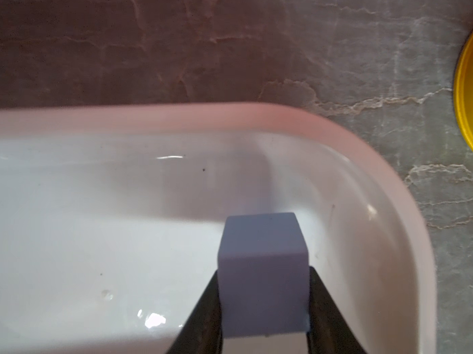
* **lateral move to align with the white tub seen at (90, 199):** left by 8 cm
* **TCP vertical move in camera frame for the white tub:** up
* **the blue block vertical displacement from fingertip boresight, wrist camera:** up by 2 cm
